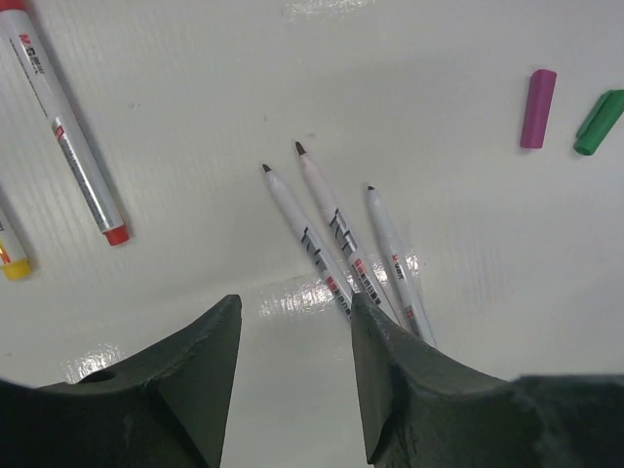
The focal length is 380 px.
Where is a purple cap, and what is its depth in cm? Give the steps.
Position in the image: (542, 80)
Edge pixels: (529, 149), (545, 69)
Apparent size = √((545 − 529)² + (149 − 69)²) = 82 px
Real size ≈ 4.3 cm
Depth = focal length × real size / apparent size = 380 × 4.3 / 82 = 19.9 cm
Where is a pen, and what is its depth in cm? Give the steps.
Position in the image: (40, 67)
Edge pixels: (51, 126), (74, 116)
Apparent size = √((74 − 51)² + (126 − 116)²) = 25 px
Real size ≈ 1.0 cm
Depth = focal length × real size / apparent size = 380 × 1.0 / 25 = 15.2 cm
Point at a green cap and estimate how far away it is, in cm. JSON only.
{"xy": [607, 109], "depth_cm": 22.0}
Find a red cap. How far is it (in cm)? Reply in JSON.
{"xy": [118, 236], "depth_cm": 17.3}
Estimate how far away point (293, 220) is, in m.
0.193
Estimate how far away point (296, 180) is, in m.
0.193
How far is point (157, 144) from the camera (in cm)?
17.6
